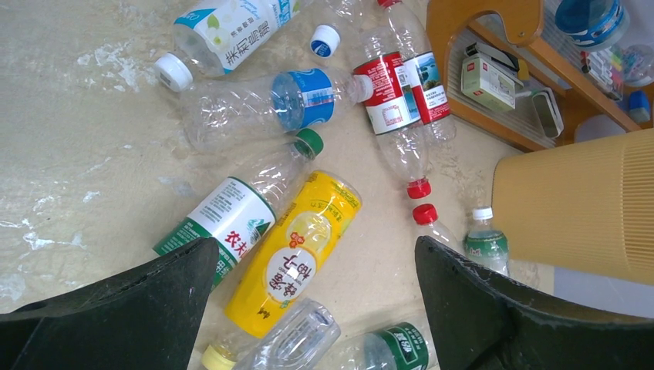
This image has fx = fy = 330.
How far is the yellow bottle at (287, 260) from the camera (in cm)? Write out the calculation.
Real size ≈ 17.2 cm
Edge pixels: (240, 328), (343, 181)
Apparent size = sqrt((343 - 240)^2 + (328 - 181)^2) = 179 px
Depth = focal length * real size / apparent size = 330 * 17.2 / 179 = 31.7 cm
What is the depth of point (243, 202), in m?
0.293
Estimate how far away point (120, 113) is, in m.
0.295
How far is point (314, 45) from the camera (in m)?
0.382
